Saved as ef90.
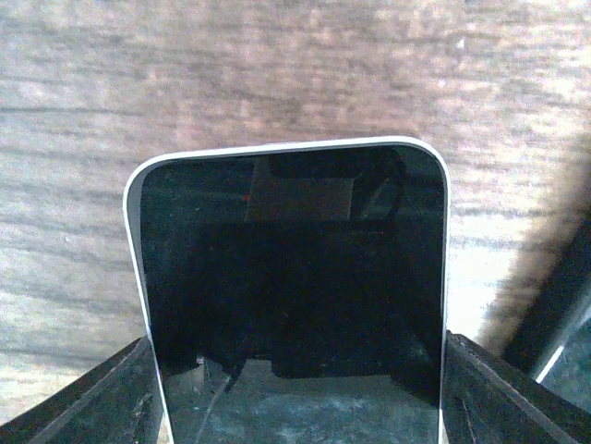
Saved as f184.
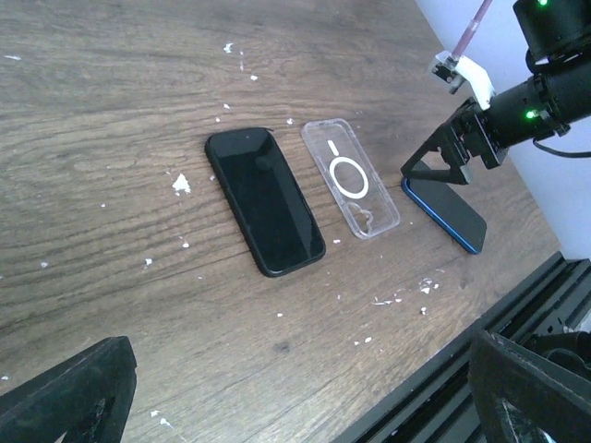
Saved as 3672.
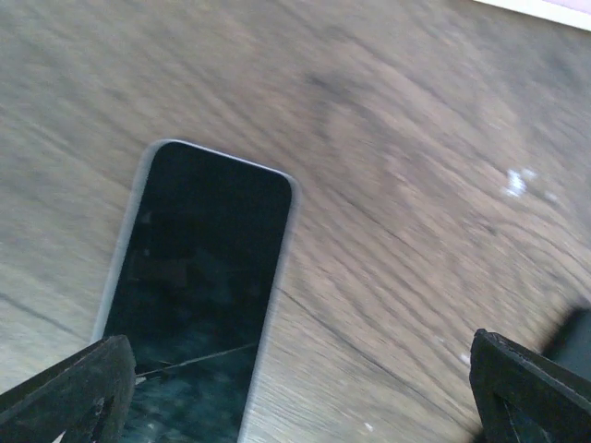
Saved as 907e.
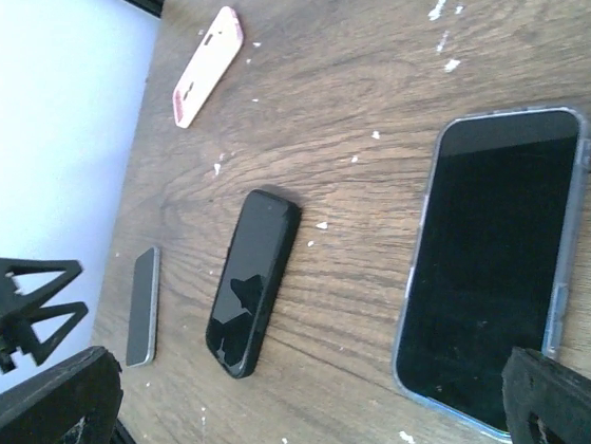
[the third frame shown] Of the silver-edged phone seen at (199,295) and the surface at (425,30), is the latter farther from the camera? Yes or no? Yes
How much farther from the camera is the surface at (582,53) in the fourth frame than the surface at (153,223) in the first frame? 11.0 cm
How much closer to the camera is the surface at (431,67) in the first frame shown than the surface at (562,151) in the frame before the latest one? 17.1 cm
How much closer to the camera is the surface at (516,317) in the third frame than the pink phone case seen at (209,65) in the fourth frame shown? 29.0 cm
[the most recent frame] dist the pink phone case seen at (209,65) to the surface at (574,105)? 43.6 cm
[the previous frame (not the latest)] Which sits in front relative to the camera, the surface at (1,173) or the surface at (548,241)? The surface at (1,173)
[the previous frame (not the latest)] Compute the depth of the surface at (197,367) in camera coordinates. 16.0 cm
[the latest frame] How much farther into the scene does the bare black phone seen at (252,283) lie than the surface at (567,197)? 16.6 cm
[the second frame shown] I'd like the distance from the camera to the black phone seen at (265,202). 35.1 cm
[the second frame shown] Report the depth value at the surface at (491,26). 69.1 cm
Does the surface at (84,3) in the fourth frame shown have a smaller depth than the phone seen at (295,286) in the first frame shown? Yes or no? No
